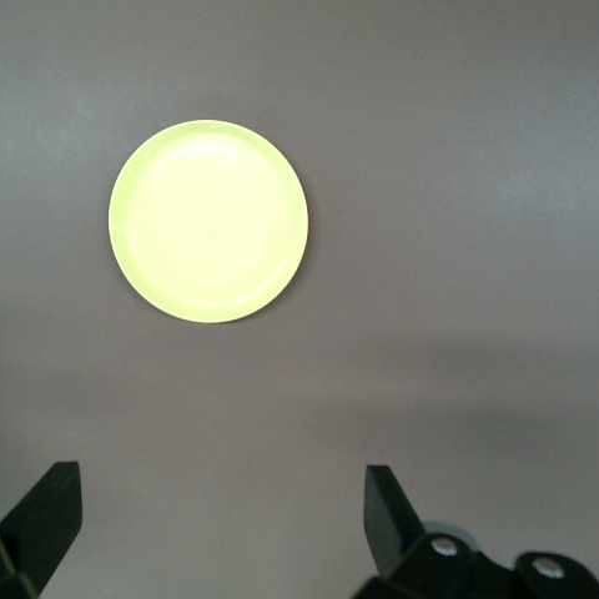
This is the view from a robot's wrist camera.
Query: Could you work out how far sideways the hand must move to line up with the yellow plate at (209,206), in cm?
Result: I'd say 3.4 cm left.
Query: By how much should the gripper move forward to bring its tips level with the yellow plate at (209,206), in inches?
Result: 12.0 in more.
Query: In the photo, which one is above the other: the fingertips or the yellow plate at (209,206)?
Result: The yellow plate at (209,206) appears above the fingertips in the photo.
